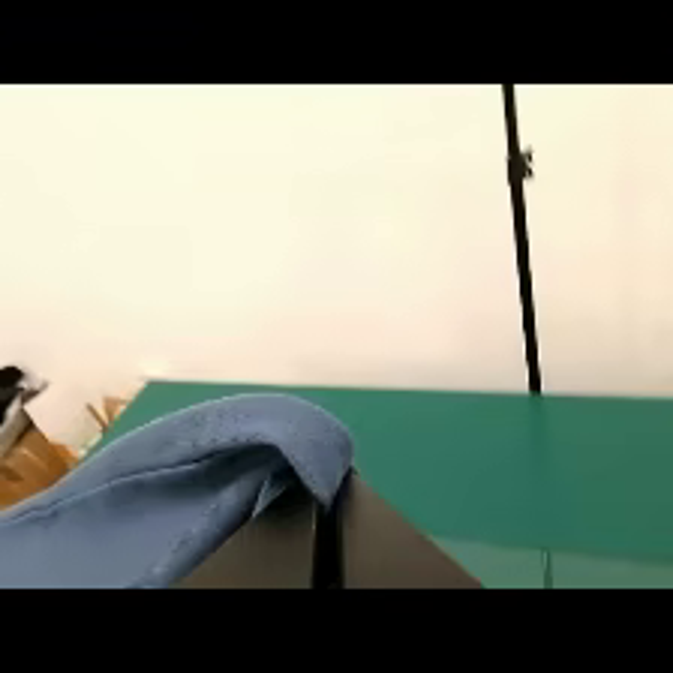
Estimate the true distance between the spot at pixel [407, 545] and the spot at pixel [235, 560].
~3.1 centimeters
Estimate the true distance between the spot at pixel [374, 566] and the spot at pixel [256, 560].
~2.0 centimeters
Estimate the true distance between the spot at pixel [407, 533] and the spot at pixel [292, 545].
~2.1 centimeters
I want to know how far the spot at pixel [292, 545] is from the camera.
Around 12.3 centimeters.
